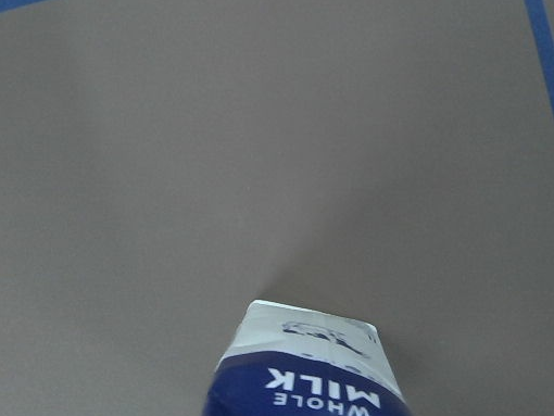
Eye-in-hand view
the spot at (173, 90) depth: 297 mm
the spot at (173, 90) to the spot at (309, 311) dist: 151 mm
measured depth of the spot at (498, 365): 294 mm
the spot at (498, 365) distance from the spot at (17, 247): 292 mm
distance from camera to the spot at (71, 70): 299 mm
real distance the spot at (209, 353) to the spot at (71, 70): 187 mm
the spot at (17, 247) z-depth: 303 mm
